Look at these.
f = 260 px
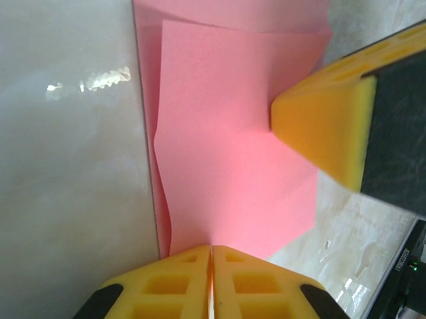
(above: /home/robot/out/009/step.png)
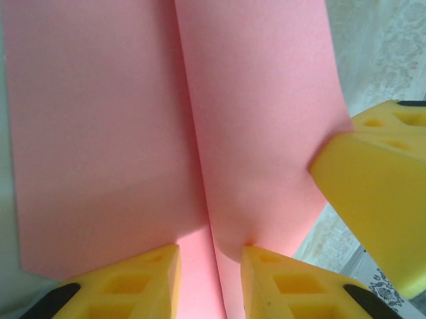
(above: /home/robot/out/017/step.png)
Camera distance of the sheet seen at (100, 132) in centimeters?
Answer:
5.8 centimetres
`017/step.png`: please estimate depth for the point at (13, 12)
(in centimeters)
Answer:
4.2 centimetres
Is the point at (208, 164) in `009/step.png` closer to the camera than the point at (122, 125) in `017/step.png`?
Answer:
no
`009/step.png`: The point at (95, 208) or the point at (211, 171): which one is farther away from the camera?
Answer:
the point at (211, 171)
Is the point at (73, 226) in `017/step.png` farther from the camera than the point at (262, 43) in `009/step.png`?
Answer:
no
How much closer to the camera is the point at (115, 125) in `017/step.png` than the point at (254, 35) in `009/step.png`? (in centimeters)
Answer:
2.9 centimetres
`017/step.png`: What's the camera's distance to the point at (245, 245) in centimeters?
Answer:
8.8 centimetres
